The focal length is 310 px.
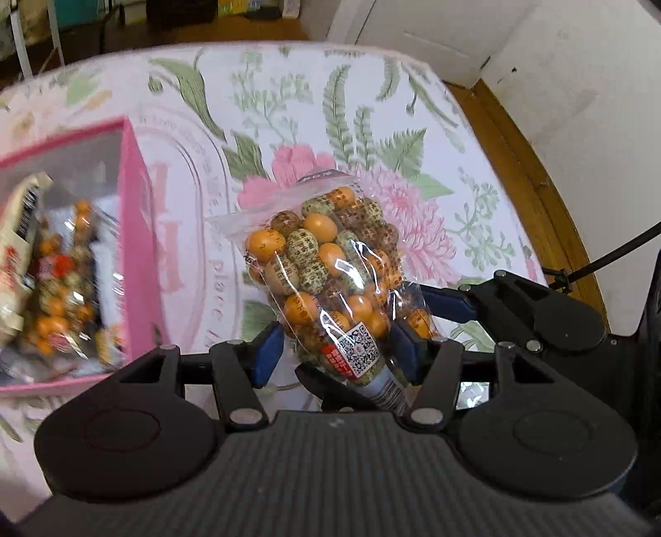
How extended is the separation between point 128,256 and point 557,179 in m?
1.68

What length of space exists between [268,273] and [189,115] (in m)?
0.32

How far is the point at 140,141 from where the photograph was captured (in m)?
0.31

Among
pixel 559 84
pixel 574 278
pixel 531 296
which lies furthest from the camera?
pixel 559 84

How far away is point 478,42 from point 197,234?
1.73 m

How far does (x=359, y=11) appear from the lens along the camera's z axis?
1019 mm

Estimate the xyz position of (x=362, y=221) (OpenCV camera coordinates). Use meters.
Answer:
(0.015, -0.019, 0.163)

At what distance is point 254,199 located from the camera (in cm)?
31.9

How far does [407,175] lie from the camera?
1.311ft

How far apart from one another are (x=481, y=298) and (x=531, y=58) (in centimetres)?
171.5

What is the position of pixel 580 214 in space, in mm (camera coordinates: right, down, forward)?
(1186, -207, 1130)

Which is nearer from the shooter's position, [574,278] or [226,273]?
[226,273]

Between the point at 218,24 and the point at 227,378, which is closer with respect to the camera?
the point at 227,378

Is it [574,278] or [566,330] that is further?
[574,278]

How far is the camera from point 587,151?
3.337 ft

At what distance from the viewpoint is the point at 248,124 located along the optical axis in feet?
1.17

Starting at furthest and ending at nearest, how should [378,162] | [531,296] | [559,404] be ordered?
[378,162] > [531,296] > [559,404]

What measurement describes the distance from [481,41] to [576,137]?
715 millimetres

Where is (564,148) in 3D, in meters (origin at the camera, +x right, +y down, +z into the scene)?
(1.125, -0.535, 1.132)

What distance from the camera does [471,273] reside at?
1.202ft

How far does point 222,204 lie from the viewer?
30.7 cm

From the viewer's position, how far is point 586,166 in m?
1.04

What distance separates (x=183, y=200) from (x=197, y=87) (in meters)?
0.20
